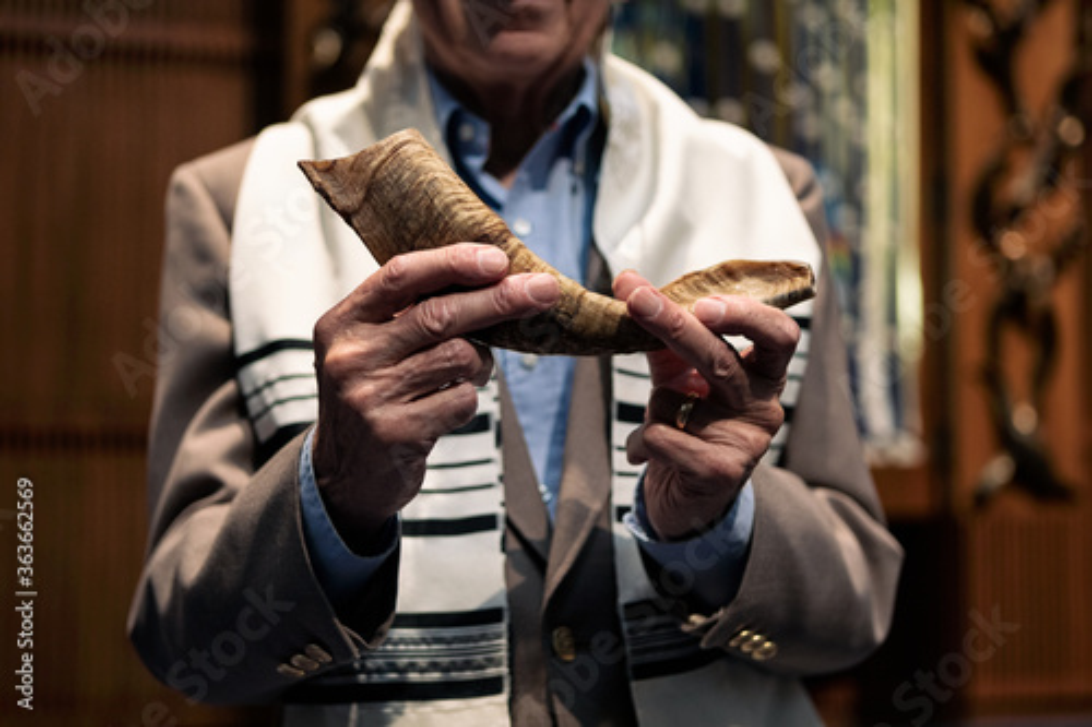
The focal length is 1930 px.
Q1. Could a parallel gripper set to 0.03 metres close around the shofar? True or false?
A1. False.

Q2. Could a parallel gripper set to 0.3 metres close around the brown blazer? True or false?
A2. False.

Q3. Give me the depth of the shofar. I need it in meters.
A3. 1.19

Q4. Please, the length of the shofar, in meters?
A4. 0.33

